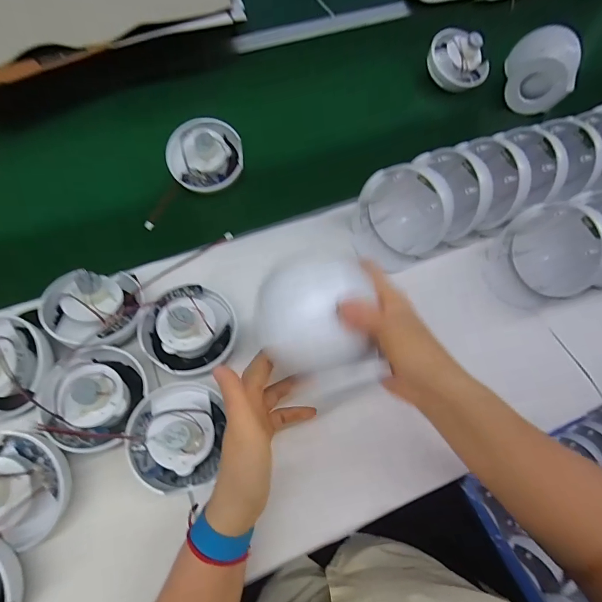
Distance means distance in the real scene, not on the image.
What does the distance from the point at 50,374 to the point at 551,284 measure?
1.980 ft

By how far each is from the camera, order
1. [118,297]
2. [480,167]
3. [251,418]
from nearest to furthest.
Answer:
1. [251,418]
2. [118,297]
3. [480,167]

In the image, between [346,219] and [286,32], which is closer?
[346,219]

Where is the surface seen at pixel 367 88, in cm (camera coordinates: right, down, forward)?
(13.7, -44.4, 83.8)

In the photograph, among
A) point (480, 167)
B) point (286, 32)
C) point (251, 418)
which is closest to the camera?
point (251, 418)

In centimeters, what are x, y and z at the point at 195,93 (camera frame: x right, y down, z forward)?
(-21.7, -41.9, 77.9)

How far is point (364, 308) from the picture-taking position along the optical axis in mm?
279

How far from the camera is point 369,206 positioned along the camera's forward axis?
1.725 feet

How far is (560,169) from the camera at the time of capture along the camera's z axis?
495 millimetres

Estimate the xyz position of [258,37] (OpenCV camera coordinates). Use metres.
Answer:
(-0.088, -0.511, 0.766)

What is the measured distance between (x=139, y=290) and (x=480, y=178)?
1.376ft

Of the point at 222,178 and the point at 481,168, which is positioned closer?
the point at 481,168

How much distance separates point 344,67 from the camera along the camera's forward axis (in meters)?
0.81

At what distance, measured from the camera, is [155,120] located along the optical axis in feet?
2.50

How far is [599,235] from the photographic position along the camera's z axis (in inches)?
17.29

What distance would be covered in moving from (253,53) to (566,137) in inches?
22.72

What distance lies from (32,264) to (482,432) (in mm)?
704

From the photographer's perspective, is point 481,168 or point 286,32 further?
point 286,32

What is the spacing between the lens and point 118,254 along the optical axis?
746 millimetres

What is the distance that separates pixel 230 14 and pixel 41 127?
1.260ft

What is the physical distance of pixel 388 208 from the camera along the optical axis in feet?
1.71

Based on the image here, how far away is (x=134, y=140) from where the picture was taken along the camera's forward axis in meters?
0.75

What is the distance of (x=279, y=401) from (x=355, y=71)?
2.436 ft
